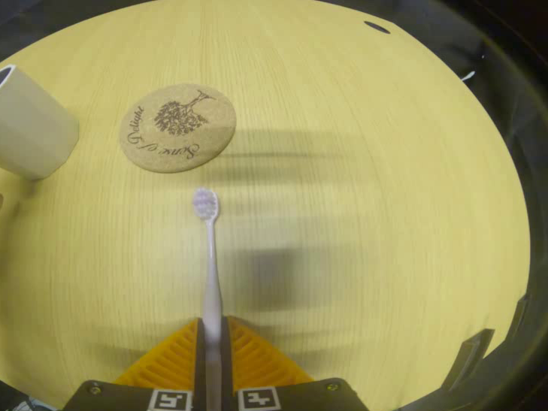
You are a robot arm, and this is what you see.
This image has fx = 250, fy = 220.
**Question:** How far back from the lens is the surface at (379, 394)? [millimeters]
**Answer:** 141 millimeters

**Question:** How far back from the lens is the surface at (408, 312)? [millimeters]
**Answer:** 165 millimeters

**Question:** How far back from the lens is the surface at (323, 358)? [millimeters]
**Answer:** 146 millimeters

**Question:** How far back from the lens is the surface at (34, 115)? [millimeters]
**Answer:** 109 millimeters

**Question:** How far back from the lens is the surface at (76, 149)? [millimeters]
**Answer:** 170 millimeters

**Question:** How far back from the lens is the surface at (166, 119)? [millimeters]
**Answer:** 186 millimeters

